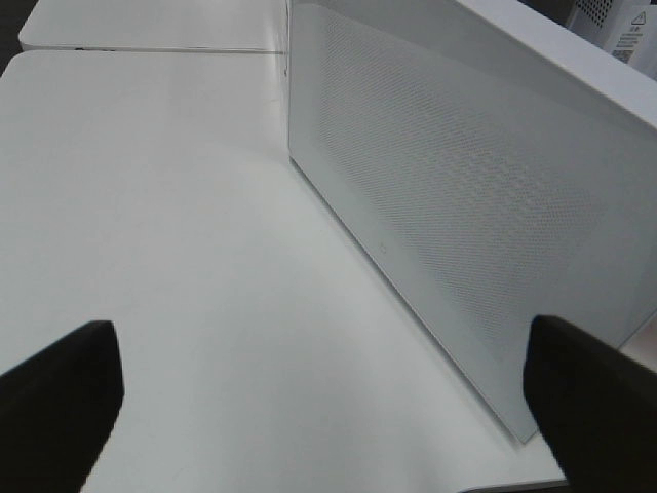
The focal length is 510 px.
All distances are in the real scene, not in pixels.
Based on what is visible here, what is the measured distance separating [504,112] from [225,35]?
53.7 cm

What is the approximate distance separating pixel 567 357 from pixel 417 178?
9.99 inches

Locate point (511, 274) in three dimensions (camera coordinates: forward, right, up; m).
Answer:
(0.301, 0.109, -0.030)

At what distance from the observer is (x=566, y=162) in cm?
24.2

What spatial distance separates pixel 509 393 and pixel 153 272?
0.294m

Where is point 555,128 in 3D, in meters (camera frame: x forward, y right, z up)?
(0.241, 0.108, 0.045)

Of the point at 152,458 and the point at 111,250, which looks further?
the point at 111,250

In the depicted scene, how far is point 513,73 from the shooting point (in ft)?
0.824

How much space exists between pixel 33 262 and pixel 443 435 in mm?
357

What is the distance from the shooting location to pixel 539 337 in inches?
4.51

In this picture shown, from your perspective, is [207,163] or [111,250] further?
[207,163]

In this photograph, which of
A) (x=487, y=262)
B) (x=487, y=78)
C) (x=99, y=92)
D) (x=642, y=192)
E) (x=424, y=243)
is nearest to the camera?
(x=642, y=192)

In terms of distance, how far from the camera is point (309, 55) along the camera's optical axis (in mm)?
425

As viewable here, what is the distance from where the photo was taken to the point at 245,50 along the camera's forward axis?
2.234ft

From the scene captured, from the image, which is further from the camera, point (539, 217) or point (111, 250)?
point (111, 250)

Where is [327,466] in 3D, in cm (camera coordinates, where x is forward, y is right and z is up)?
(33.7, 0.1, -16.0)

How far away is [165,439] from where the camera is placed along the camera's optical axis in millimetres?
343

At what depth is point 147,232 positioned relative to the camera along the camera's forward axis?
1.514ft

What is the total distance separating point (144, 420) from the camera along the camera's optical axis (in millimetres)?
350

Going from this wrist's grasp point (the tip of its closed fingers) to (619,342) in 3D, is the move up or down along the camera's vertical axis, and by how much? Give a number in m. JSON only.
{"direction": "down", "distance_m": 0.026}

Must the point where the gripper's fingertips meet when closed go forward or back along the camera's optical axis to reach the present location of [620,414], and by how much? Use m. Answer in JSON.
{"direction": "back", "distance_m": 0.033}

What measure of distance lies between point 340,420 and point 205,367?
106 millimetres

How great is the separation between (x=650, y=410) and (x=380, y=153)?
0.310 meters

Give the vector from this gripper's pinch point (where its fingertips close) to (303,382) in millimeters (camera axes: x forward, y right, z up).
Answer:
(254, -17, -85)

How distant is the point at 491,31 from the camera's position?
0.255m

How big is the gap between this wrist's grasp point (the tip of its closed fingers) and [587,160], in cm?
17.4

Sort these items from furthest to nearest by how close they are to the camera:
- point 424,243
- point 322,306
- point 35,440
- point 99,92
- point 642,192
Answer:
point 99,92 → point 322,306 → point 424,243 → point 642,192 → point 35,440
